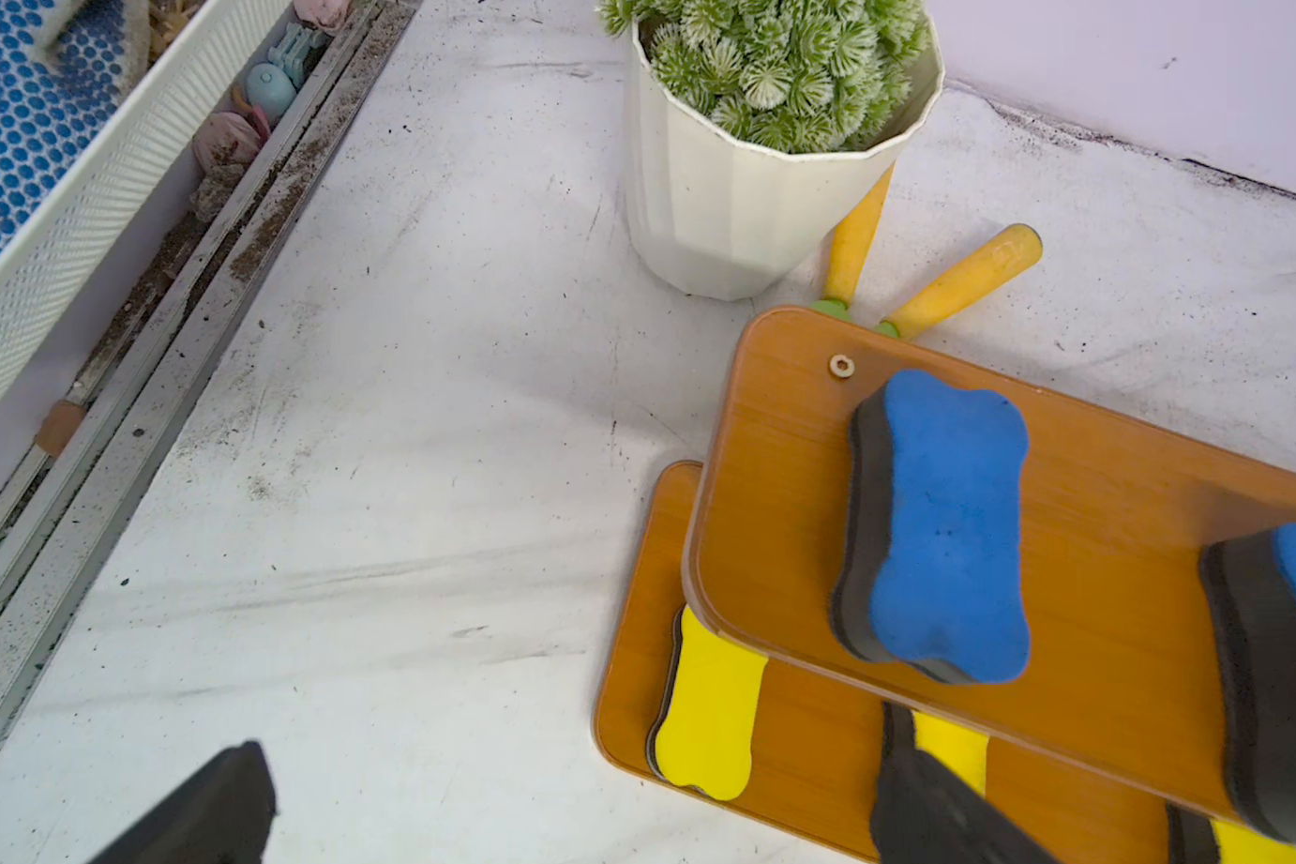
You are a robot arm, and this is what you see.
[INFO] nearer of the blue eraser located at (930, 573) and the yellow eraser located at (700, 746): blue eraser
